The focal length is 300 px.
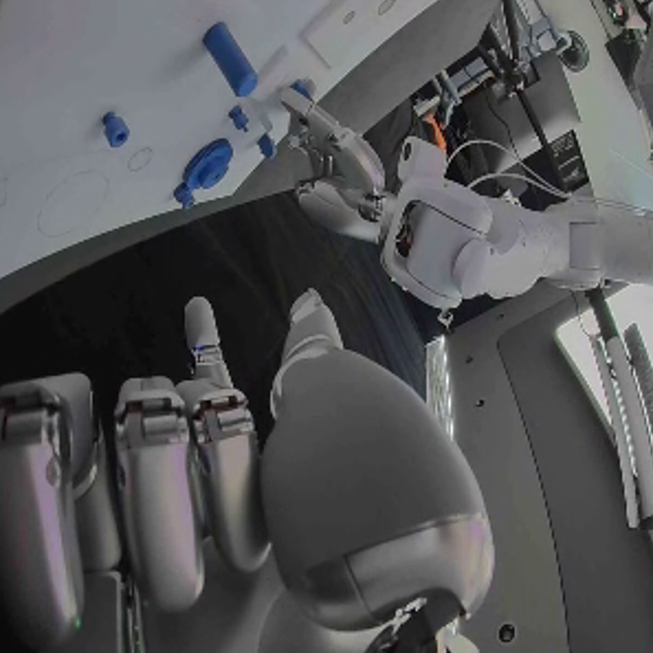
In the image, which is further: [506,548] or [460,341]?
[460,341]

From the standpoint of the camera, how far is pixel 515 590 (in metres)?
1.055

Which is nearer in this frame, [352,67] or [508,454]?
[352,67]

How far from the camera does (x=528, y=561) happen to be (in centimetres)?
111.0

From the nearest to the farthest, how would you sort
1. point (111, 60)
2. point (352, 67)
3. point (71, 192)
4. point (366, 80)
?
point (111, 60) → point (71, 192) → point (352, 67) → point (366, 80)

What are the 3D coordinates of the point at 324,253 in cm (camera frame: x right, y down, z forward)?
(-0.8, -35.1, 176.9)

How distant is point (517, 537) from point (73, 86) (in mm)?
1858

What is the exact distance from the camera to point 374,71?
41.5 cm

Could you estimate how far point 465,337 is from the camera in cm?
259.1

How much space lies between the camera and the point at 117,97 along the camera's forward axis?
117 mm

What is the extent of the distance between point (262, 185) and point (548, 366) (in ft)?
7.155

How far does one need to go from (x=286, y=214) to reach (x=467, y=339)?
1.926 meters

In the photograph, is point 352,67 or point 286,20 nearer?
point 286,20

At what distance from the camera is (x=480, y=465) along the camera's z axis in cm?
164.3

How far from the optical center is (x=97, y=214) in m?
0.203

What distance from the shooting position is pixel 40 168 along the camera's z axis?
0.113 metres

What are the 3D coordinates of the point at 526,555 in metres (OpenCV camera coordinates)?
(1.038, 0.882, 1.135)

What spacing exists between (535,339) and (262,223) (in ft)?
7.058

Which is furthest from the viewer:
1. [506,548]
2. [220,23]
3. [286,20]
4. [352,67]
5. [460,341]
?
[460,341]

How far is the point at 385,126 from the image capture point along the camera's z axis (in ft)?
4.413

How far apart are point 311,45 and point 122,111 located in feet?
0.579

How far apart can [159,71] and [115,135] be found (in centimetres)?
3.9

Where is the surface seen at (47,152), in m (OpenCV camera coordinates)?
(-0.142, -0.078, 0.099)
